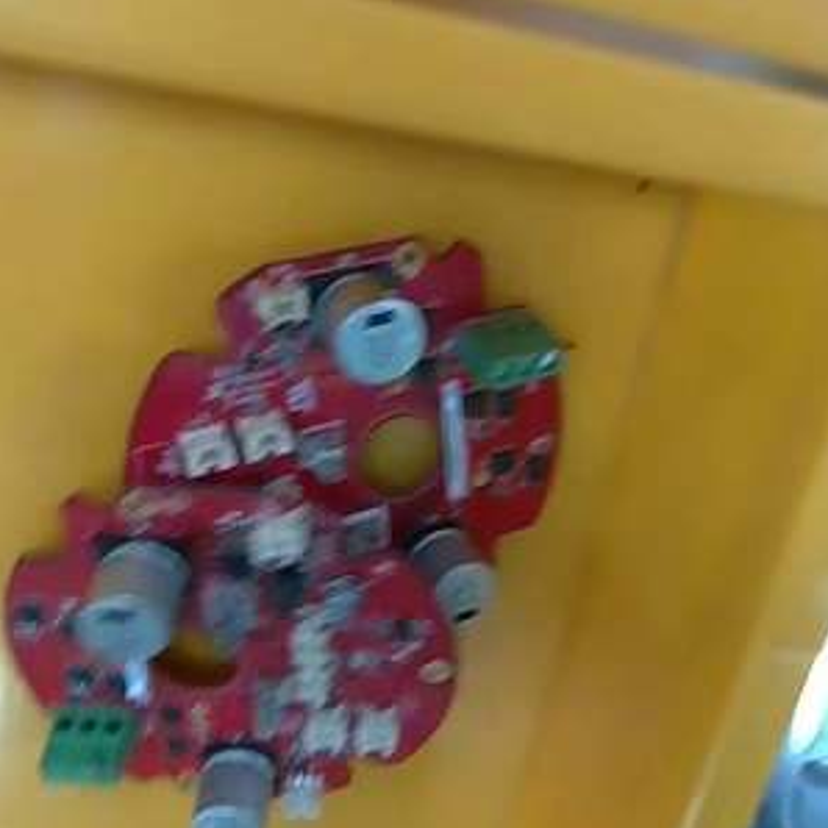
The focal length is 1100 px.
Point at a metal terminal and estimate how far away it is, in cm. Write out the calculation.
Pixel: (232, 796)
Edge pixels: (199, 793), (267, 806)
Span in the image = √((267 - 199)² + (806 - 793)²) = 69 px
Real span ≈ 1.5 cm
Distance from the camera = focal length × real span / span in the image = 1100 × 1.5 / 69 = 23.9 cm
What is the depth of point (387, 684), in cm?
23.4
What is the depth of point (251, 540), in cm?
21.3
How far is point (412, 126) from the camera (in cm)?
14.2
